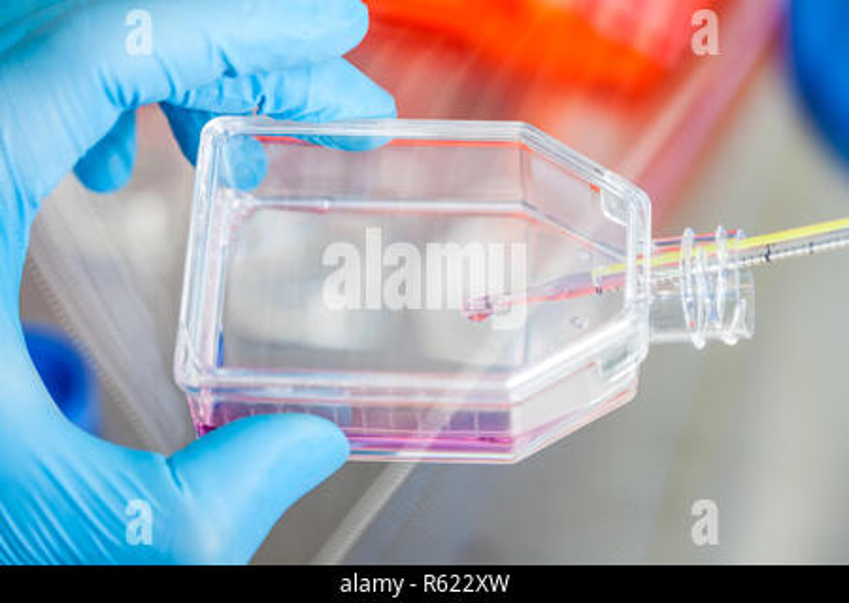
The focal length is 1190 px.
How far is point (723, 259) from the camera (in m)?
0.178
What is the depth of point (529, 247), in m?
0.201
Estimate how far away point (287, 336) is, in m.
0.195
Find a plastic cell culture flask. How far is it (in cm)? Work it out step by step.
Pixel: (402, 281)
Endpoints: (187, 264), (742, 326)
Apparent span = √((742 - 187)² + (326 - 264)²) = 558 px
Physical span ≈ 9.2 cm
Distance = focal length · physical span / apparent span = 1190 · 9.2 / 558 = 19.6 cm
